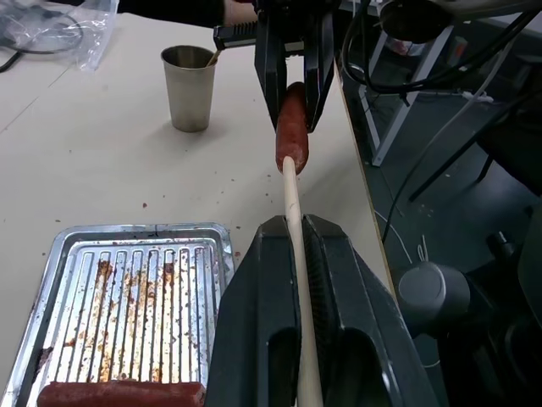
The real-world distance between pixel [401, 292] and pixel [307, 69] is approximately 377 mm.
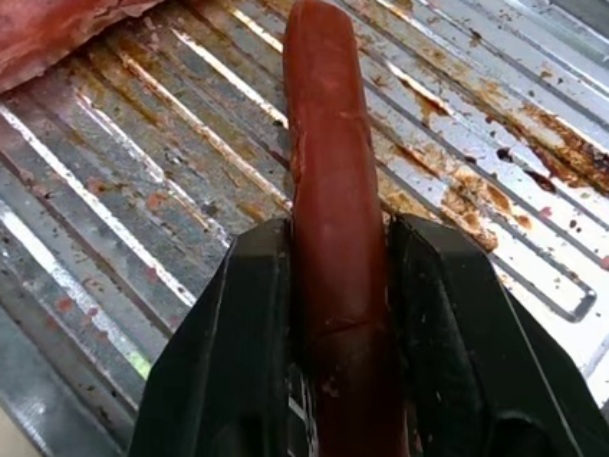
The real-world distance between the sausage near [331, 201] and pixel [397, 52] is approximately 53 mm.
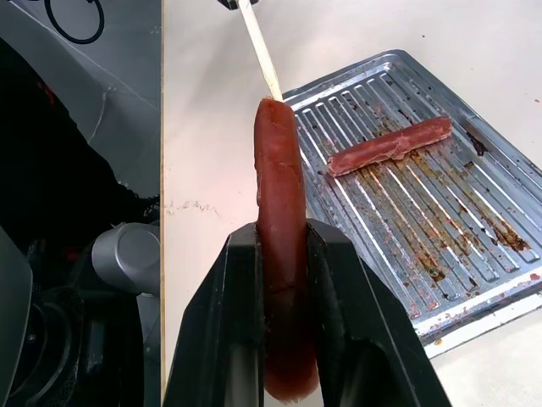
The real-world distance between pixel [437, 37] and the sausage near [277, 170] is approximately 295 mm.
